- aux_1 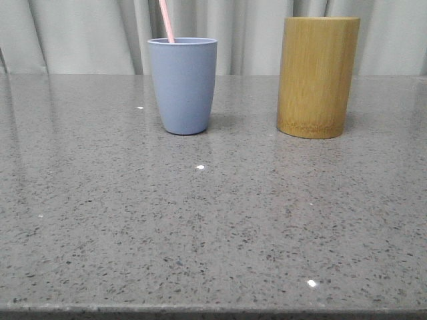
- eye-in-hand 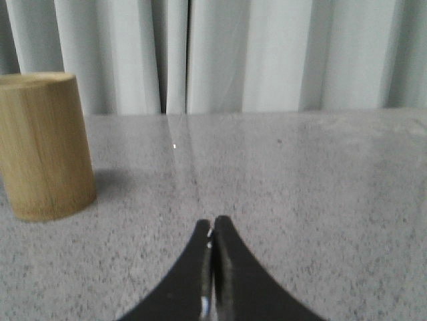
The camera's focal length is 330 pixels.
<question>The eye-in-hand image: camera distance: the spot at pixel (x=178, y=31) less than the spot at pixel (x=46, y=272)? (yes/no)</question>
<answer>No.</answer>
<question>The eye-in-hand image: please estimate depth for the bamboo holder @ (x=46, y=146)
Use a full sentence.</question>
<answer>The bamboo holder @ (x=46, y=146) has a depth from the camera of 284 millimetres.</answer>
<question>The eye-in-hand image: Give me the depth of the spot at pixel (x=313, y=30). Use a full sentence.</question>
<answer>The range from the camera to the spot at pixel (x=313, y=30) is 636 millimetres.</answer>
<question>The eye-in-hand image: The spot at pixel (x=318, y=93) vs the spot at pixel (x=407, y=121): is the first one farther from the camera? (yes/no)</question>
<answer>Yes.</answer>
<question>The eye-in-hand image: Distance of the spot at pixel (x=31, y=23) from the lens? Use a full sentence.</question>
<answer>From where the picture was taken, the spot at pixel (x=31, y=23) is about 642 millimetres away.</answer>
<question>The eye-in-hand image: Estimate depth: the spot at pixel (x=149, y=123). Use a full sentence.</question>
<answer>The spot at pixel (x=149, y=123) is at a depth of 618 millimetres.</answer>
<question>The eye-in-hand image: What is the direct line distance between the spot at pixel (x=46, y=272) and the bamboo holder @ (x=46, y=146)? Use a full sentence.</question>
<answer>The direct distance between the spot at pixel (x=46, y=272) and the bamboo holder @ (x=46, y=146) works out to 103 millimetres.</answer>
